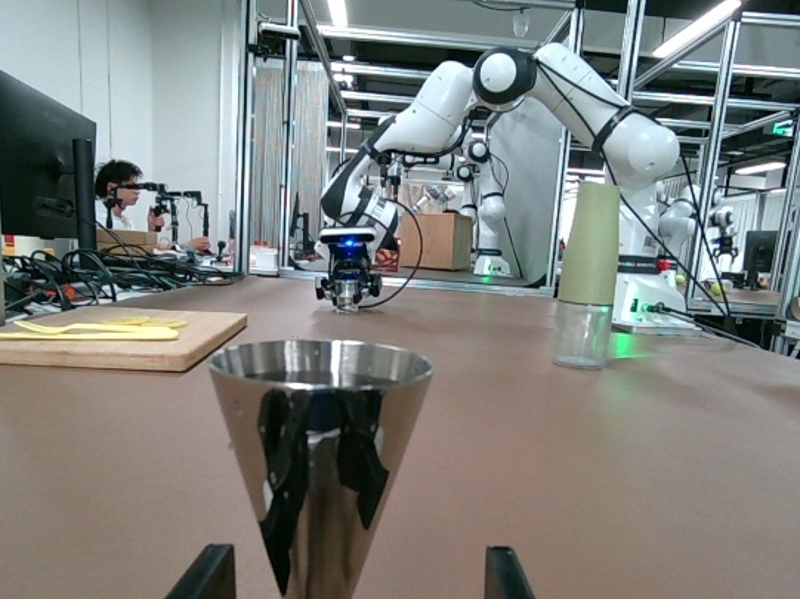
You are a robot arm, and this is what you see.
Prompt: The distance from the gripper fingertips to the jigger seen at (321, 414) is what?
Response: 79mm.

